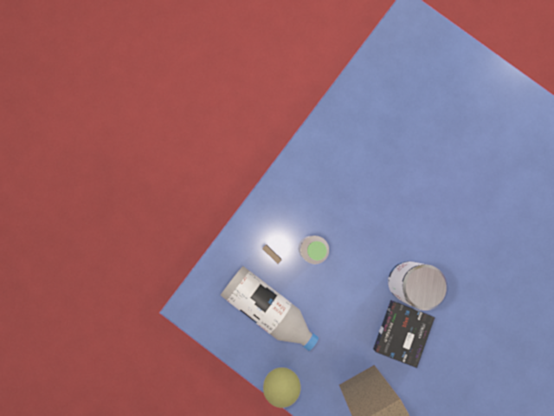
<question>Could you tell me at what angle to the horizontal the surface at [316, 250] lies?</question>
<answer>0 deg</answer>
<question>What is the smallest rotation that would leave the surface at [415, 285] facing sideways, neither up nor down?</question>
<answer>90 deg</answer>
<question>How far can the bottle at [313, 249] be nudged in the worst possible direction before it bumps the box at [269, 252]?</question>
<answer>0.034 metres</answer>
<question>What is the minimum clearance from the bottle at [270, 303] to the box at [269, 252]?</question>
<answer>0.042 metres</answer>
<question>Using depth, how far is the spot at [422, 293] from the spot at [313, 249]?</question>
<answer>0.196 metres</answer>
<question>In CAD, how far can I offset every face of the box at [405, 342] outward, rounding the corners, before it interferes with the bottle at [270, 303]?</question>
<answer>0.106 metres</answer>
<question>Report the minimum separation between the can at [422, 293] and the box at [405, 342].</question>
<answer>0.006 metres</answer>
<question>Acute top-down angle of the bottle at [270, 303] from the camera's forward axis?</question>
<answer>52 deg</answer>
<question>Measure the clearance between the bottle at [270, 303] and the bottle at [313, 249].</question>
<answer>0.076 metres</answer>
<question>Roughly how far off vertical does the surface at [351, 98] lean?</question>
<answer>90 deg</answer>
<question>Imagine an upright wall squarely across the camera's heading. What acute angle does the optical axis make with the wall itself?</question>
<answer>4 deg</answer>
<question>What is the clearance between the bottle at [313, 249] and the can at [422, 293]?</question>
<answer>0.129 metres</answer>
